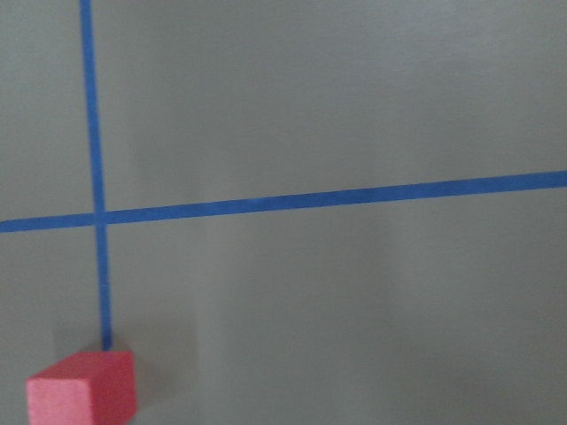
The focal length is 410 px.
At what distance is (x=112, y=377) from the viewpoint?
11.41 inches

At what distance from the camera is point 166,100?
1.006 ft

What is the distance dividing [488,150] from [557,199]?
52mm

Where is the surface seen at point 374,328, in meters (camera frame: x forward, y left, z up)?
(0.282, -0.063, -0.081)

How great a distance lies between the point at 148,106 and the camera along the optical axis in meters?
0.310

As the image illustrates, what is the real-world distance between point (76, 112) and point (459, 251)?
0.303 m

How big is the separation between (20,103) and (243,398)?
0.294m

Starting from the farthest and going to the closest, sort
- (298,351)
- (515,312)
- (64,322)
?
(64,322) → (298,351) → (515,312)

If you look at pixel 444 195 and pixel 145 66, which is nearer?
pixel 444 195

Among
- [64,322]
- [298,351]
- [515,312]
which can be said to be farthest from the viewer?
[64,322]

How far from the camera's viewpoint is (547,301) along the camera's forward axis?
0.259 m

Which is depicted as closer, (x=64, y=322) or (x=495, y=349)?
(x=495, y=349)

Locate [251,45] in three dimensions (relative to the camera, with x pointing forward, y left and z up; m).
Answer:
(0.293, 0.023, 0.119)

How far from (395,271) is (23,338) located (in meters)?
0.307

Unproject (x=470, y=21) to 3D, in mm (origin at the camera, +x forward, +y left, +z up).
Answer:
(263, -121, 122)

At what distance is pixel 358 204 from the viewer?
0.923 ft

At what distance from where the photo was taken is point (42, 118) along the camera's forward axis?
32.8cm

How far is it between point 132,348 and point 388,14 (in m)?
0.308

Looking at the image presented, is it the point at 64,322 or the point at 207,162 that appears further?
the point at 64,322

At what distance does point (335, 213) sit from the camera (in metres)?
0.285

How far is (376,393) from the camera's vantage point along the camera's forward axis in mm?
283

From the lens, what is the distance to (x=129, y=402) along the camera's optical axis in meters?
0.306

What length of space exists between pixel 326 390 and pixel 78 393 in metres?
0.166
